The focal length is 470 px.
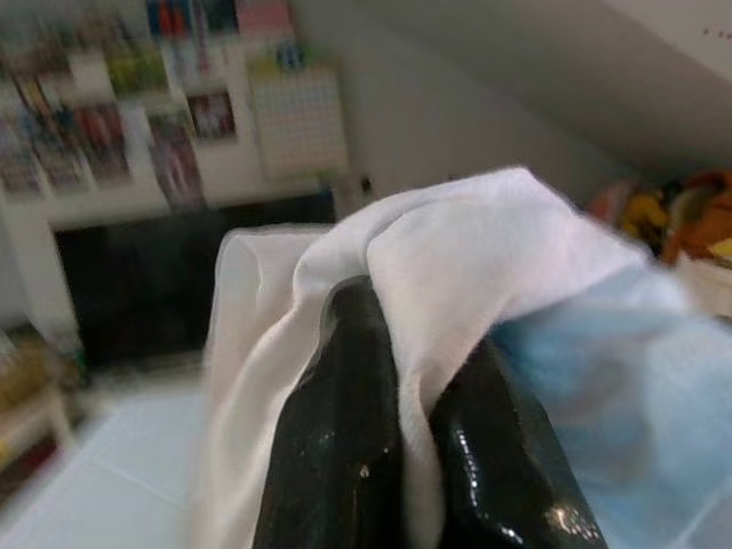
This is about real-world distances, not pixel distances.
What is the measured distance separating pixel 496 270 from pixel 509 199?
0.020 m

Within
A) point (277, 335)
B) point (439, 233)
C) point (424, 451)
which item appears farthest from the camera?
point (277, 335)

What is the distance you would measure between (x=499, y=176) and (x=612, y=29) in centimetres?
103.9

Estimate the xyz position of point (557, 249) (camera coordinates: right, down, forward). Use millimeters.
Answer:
(32, -4, 79)

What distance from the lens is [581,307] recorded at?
80 mm

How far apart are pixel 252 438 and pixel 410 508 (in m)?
0.061

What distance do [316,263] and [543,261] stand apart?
0.169ft

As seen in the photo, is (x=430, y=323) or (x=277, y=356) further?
(x=277, y=356)

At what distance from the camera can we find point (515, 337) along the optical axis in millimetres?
78

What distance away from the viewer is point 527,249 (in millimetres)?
76

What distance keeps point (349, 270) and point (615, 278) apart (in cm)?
5.2

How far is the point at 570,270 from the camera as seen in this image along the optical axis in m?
0.080

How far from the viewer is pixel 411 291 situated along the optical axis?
0.069 metres

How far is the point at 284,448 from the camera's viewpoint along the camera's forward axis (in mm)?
59

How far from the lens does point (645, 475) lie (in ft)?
0.230

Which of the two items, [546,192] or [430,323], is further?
[546,192]

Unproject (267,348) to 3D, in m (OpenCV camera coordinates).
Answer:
(-0.024, 0.017, 0.107)

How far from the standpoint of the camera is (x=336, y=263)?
103mm

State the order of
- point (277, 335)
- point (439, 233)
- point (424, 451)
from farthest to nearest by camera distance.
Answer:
point (277, 335)
point (439, 233)
point (424, 451)

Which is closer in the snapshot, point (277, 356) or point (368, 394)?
point (368, 394)

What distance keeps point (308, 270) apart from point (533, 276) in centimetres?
5.4

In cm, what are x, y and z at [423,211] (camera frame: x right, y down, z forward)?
(1.0, -1.2, 8.7)

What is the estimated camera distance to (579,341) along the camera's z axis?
0.258 ft
